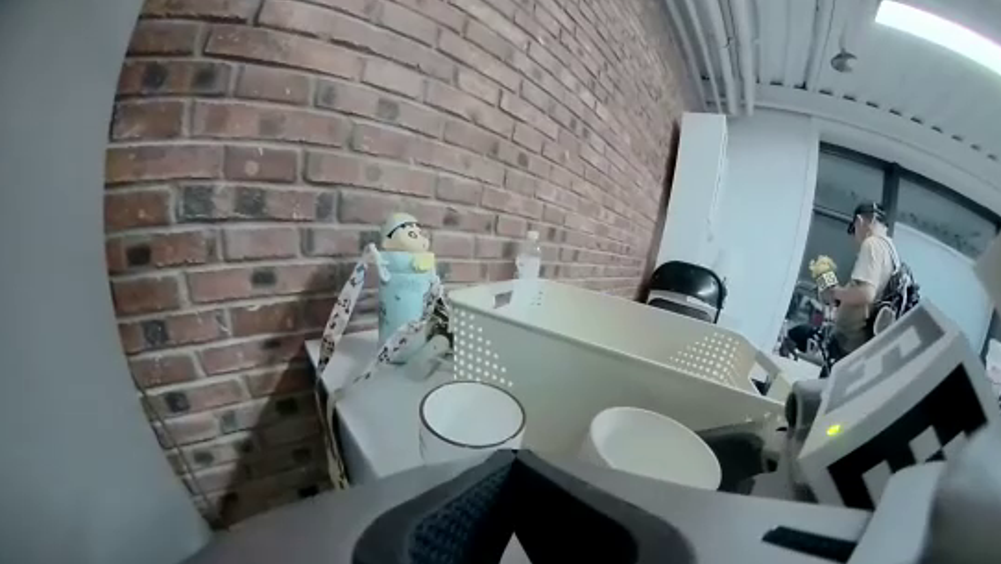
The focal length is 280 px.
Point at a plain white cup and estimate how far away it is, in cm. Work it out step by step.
Location: (468, 404)
Opposite edges: (420, 422), (525, 422)
Size in the image = 525 - 420 = 105 px
True size: about 7.5 cm
Depth = focal length * true size / size in the image = 280 * 7.5 / 105 = 20.0 cm
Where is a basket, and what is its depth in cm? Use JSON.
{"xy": [575, 352], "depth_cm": 22.6}
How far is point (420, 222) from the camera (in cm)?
52.0
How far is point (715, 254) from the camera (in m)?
1.491
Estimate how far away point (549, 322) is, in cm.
48.1
